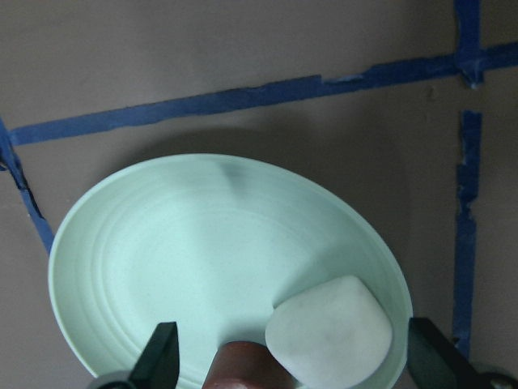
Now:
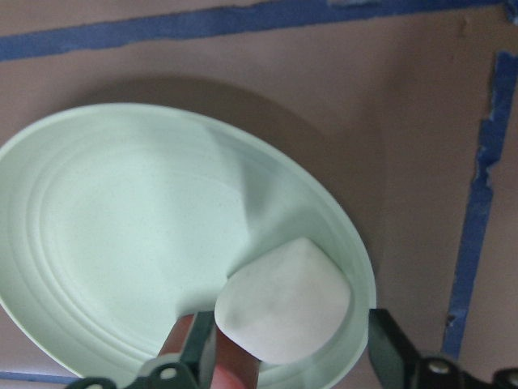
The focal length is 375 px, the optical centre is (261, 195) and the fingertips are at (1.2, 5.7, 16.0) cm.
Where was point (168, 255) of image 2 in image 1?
[215, 286]
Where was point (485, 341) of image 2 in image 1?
[489, 360]
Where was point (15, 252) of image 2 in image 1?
[82, 296]
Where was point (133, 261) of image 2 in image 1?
[182, 294]
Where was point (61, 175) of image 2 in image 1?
[120, 224]
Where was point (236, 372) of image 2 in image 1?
out of view
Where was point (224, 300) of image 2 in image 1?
[276, 328]
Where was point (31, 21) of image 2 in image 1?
[85, 106]
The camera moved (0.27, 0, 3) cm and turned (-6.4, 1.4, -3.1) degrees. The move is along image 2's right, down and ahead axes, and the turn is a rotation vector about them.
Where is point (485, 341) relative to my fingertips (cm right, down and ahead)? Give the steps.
Match in image 1: (489, 360)
Lens distortion: small
Corrected for the turn = (489, 360) rotated by (6.4, -1.4, 3.1) degrees = (460, 321)
Shift in x = 460 - 485 = -25 px
Pixels from centre = 460 - 261 = 199 px
Depth = (focal length · move right - pixels from centre · move ahead) / shift = (375 · 0.27 - 199 · 3) / (-25) = (101.25 - 597) / (-25) = -495.75 / (-25) = 19.8 cm
Right of the camera = (x - centre x) · depth / focal length = (485 - 261) · 19.8 / 375 = 11.8 cm
Down from the camera = (y - centre y) · depth / focal length = (341 - 195) · 19.8 / 375 = 7.7 cm
From the fingertips = (right, down, depth) - fingertips = (11.8, 7.7, 19.8) - (1.2, 5.7, 16.0) = (10.6, 2.0, 3.8) cm
Between the fingers? no
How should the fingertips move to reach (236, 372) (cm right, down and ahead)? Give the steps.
Match in image 1: out of view, so can't triangulate
Estimated depth ≈ 18.9 cm
Right of the camera = (x - centre x) · depth / focal length = (236 - 261) · 18.9 / 375 = -1.3 cm
Down from the camera = (y - centre y) · depth / focal length = (372 - 195) · 18.9 / 375 = 8.9 cm
From the fingertips = (right, down, depth) - fingertips = (-1.3, 8.9, 18.9) - (1.2, 5.7, 16.0) = (-2.5, 3.2, 2.9) cm
Between the fingers? no
